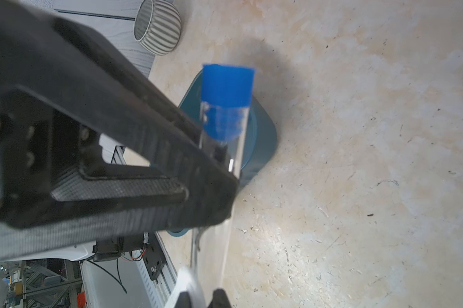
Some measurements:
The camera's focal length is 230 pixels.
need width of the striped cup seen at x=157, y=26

99 millimeters

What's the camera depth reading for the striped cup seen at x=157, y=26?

452 millimeters

